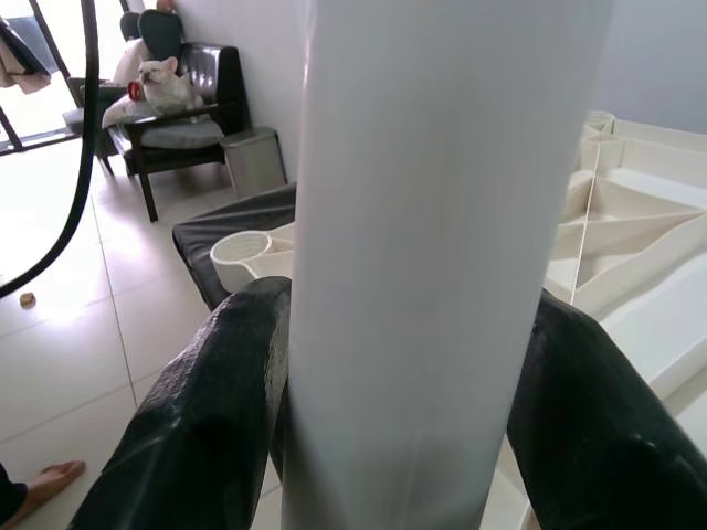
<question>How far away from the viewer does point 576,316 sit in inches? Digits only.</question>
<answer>3</answer>
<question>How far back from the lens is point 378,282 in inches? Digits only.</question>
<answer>2</answer>
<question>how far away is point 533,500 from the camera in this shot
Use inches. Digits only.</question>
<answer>3</answer>
